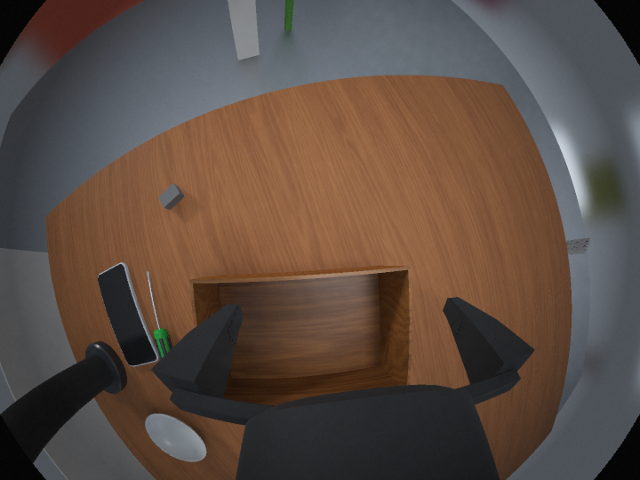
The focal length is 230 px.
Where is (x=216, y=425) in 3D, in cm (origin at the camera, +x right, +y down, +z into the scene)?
(-15.4, 27.5, 23.2)

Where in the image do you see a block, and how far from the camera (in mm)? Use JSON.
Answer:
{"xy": [171, 196], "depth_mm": 243}

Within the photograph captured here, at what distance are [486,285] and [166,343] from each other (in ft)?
1.621

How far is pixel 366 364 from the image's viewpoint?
269mm

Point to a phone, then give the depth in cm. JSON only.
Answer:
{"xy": [126, 316], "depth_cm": 22.4}

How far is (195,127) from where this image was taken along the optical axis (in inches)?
10.65

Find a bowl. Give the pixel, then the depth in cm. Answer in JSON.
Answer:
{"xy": [175, 437], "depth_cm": 21.2}

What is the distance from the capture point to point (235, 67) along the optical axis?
1277 mm

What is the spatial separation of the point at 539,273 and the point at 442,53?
259.0 cm

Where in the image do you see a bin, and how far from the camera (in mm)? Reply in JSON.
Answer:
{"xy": [313, 331], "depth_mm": 264}

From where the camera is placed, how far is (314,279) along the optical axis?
27.1 cm

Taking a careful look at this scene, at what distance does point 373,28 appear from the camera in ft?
4.970

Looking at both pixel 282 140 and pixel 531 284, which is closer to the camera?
pixel 282 140

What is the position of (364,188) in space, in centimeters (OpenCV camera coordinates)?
(5.9, -7.0, 29.4)

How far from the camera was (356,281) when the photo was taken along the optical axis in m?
0.277

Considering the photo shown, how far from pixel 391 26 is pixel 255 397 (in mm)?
2926

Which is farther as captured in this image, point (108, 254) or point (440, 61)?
point (440, 61)

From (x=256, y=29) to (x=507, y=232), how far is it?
1.807m

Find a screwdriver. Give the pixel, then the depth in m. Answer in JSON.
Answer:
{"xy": [161, 332], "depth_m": 0.222}

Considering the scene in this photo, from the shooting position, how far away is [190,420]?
226 mm

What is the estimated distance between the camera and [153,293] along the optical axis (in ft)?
0.794
